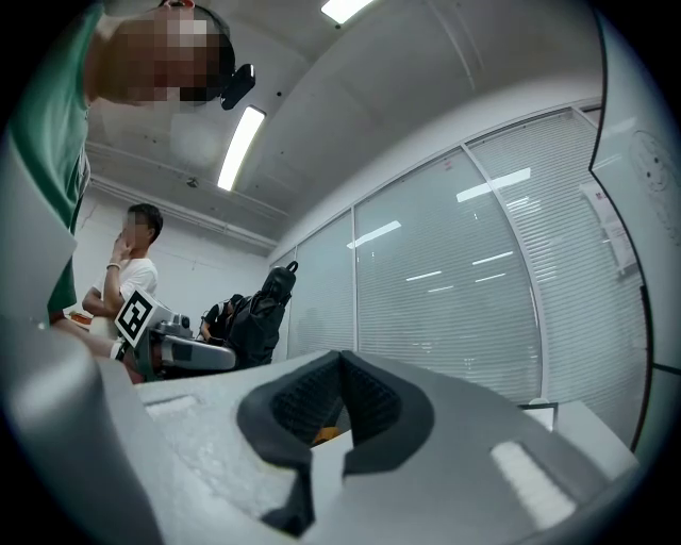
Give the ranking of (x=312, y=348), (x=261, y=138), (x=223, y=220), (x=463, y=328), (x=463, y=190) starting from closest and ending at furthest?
1. (x=463, y=328)
2. (x=463, y=190)
3. (x=312, y=348)
4. (x=261, y=138)
5. (x=223, y=220)

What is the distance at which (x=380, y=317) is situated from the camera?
3.475 ft

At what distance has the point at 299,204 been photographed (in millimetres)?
2865

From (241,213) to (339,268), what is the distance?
2.90m

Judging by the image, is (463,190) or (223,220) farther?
(223,220)

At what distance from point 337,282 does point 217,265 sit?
8.567 ft

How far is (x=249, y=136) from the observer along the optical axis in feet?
4.07

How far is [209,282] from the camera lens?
2438mm

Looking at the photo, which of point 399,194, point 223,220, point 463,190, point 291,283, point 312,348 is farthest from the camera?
point 223,220

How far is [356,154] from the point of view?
6.280ft

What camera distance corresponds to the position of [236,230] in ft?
8.65

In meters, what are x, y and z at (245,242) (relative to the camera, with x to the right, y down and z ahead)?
(-2.077, -0.594, 3.160)

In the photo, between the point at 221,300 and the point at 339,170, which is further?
the point at 221,300

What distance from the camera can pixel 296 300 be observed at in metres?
1.95

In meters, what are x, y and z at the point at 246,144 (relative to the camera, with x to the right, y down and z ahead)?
(-1.012, -1.339, 1.308)

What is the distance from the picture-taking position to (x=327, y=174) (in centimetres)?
240.0

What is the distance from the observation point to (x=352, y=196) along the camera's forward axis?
1.69 m

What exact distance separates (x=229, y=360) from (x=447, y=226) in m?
1.15

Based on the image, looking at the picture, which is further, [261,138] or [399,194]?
[261,138]

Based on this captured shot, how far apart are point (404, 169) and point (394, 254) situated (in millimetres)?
803

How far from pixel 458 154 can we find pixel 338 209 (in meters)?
1.30

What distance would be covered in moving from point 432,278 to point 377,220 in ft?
2.27

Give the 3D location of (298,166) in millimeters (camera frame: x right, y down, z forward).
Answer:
(-743, -1795, 2474)
